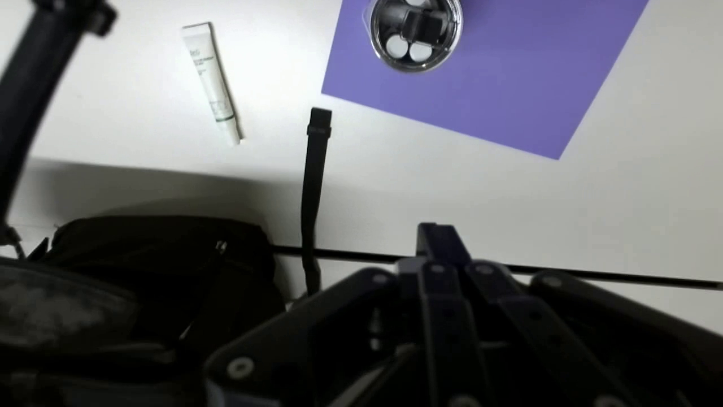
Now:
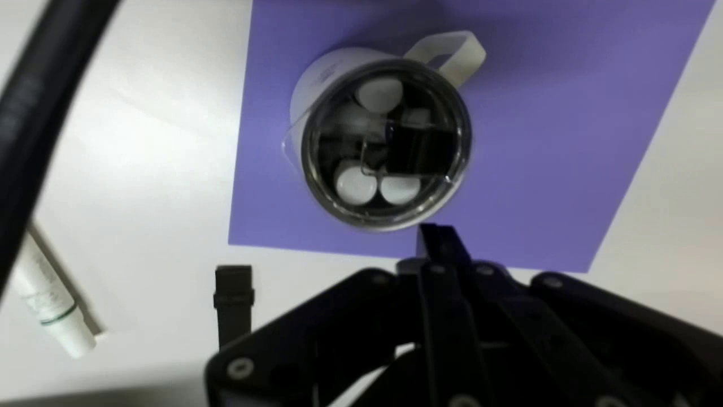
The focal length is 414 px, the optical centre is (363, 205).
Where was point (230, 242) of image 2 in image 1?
[323, 90]
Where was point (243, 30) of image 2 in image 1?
out of view
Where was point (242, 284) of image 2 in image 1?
[325, 122]
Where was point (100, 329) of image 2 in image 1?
[242, 136]
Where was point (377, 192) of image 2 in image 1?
[407, 52]
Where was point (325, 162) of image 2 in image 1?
[383, 35]
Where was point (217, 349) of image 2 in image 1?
[304, 164]
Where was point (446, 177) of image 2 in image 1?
[445, 48]
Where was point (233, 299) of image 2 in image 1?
[319, 130]
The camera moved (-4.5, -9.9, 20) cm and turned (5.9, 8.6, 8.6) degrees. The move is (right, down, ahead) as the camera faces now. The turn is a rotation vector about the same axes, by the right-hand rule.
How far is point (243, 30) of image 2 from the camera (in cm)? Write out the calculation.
In image 1: out of view, so can't triangulate
Depth ≈ 25.1 cm
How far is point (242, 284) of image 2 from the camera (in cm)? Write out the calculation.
In image 1: (325, 122)
Lens distortion: small
Without the rotation = (325, 122) rotated by (-5.9, -8.6, -8.6) degrees = (253, 175)
Shift in y = 175 - 284 = -109 px
Pixels from centre = 175 - 205 = -30 px
Depth = (focal length × move down - pixels from centre × move ahead) / shift = (414 × (-9.9) - (-30) × 20) / (-109) = (-4098.6 - (-600)) / (-109) = -3498.6 / (-109) = 32.1 cm
